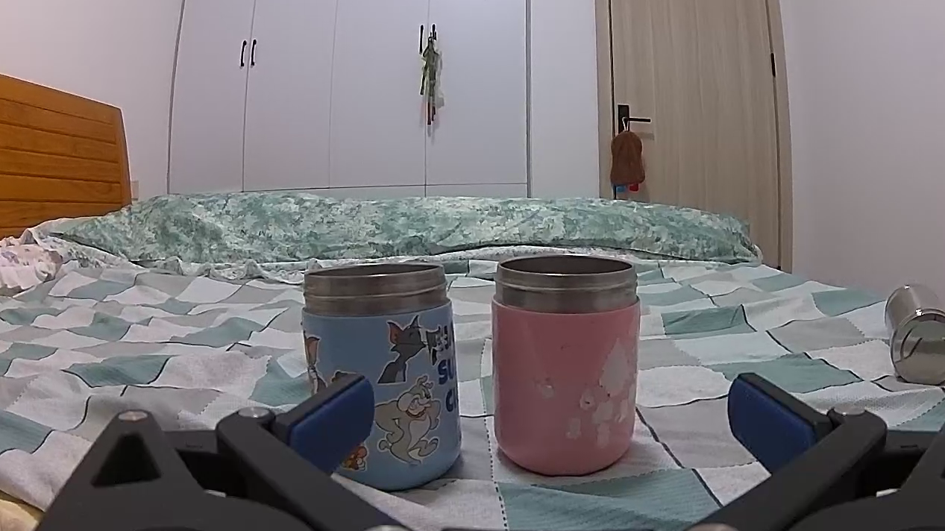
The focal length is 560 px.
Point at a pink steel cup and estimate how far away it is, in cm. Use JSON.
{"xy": [564, 367], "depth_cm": 28.0}
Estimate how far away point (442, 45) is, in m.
2.339
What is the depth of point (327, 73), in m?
2.289
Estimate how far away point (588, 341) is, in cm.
28.0
